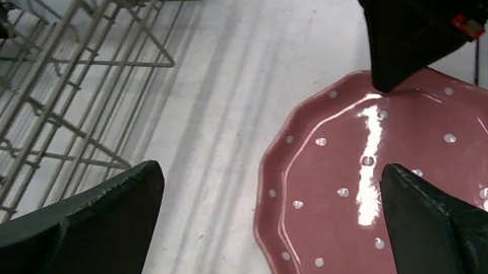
Which image direction, right or left, takes a centred tool away from the pink plate seen at x=444, y=128?
Answer:
left
Could the gripper sweep through the whole right half of the photo and hit the pink plate seen at x=444, y=128?
Answer:
yes
If the arm reached for the image centre instead of the rack seen at x=71, y=98, which way would it need to shift to reach the rack seen at x=71, y=98, right or left?
Answer:
left
